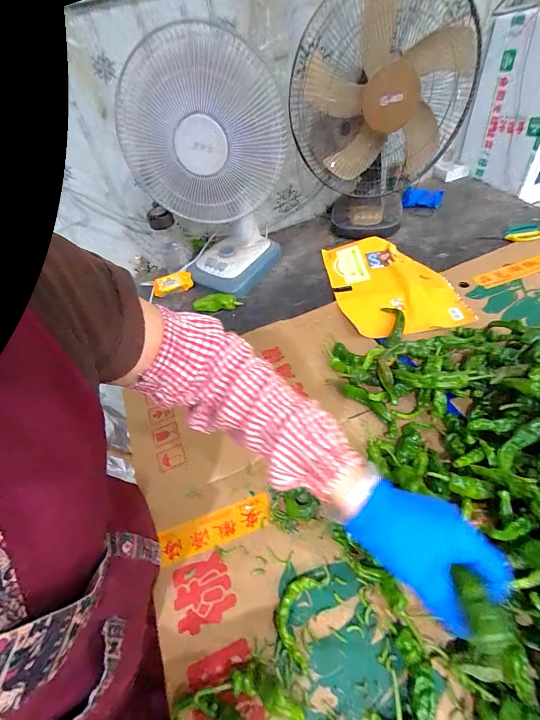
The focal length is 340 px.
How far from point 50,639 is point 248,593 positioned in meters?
0.29

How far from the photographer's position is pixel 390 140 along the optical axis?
0.82m

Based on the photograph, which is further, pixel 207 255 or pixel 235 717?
pixel 207 255

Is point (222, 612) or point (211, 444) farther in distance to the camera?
point (211, 444)

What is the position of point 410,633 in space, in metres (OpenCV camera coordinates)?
(0.160, 0.312, 0.390)

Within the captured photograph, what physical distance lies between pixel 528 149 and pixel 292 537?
1056 mm

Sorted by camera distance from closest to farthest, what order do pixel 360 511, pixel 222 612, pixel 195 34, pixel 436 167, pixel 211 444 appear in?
pixel 360 511 < pixel 222 612 < pixel 211 444 < pixel 195 34 < pixel 436 167

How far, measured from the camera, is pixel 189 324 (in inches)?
13.60

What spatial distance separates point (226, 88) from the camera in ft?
2.18

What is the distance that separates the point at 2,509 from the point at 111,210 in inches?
34.01

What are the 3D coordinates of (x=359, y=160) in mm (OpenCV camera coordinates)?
(209, -467, 797)

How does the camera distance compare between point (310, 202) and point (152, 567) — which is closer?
point (152, 567)

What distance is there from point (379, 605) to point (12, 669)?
38.2cm

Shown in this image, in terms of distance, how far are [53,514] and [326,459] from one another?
0.22 meters

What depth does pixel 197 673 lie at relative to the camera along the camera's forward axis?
0.40 m

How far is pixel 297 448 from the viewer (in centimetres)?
32.5

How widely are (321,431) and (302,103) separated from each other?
757 mm

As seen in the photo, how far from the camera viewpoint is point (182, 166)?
2.141 feet

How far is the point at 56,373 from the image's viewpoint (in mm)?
234

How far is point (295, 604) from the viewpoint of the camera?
0.43 metres

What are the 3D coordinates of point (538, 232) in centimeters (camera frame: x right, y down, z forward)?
(62.5, -29.7, 79.4)

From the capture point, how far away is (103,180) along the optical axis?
0.81 meters

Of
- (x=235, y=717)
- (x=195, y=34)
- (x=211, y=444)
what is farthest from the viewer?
(x=195, y=34)
